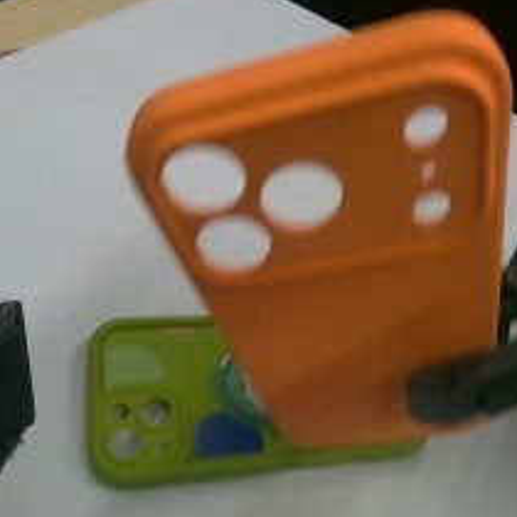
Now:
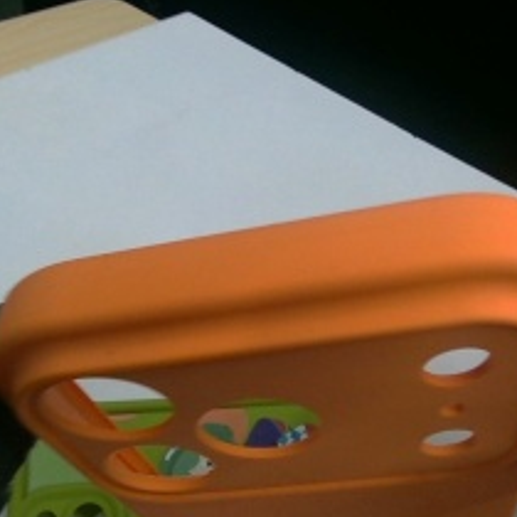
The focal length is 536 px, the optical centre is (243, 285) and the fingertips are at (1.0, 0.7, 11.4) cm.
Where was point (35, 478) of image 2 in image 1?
[110, 376]
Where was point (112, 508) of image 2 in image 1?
[176, 402]
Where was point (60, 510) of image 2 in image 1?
[132, 403]
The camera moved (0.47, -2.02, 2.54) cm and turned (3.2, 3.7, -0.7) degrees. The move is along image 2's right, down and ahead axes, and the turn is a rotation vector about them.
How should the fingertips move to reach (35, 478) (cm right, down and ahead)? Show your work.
Match in image 1: (110, 376)
Lens distortion: small
With the camera's turn undone = (110, 376) rotated by (-3.2, -3.7, 0.7) degrees = (70, 407)
Disparity in y = 407 − 478 = -71 px
Pixels from centre = 407 − 285 = 122 px
Depth = (focal length × move down − pixels from centre × move ahead) / disparity = (536 × (-2.02) − 122 × 2.54) / (-71) = (-1082.72 − 309.88) / (-71) = -1392.6 / (-71) = 19.6 cm
Right of the camera = (x − centre x) × depth / focal length = (35 − 243) × 19.6 / 536 = -7.6 cm
Down from the camera = (y − centre y) × depth / focal length = (478 − 285) × 19.6 / 536 = 7.1 cm
From the fingertips = (right, down, depth) − fingertips = (-7.6, 7.1, 19.6) − (1.0, 0.7, 11.4) = (-8.6, 6.4, 8.2) cm
Between the fingers? no
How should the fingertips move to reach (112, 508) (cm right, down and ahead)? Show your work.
Match in image 1: (176, 402)
Lens distortion: small
With the camera's turn undone = (176, 402) rotated by (-3.2, -3.7, 0.7) degrees = (138, 434)
Disparity in y = 434 − 508 = -74 px
Pixels from centre = 434 − 285 = 149 px
Depth = (focal length × move down − pixels from centre × move ahead) / disparity = (536 × (-2.02) − 149 × 2.54) / (-74) = (-1082.72 − 378.46) / (-74) = -1461.18 / (-74) = 19.7 cm
Right of the camera = (x − centre x) × depth / focal length = (112 − 243) × 19.7 / 536 = -4.8 cm
Down from the camera = (y − centre y) × depth / focal length = (508 − 285) × 19.7 / 536 = 8.2 cm
From the fingertips = (right, down, depth) − fingertips = (-4.8, 8.2, 19.7) − (1.0, 0.7, 11.4) = (-5.8, 7.5, 8.3) cm
Between the fingers? no
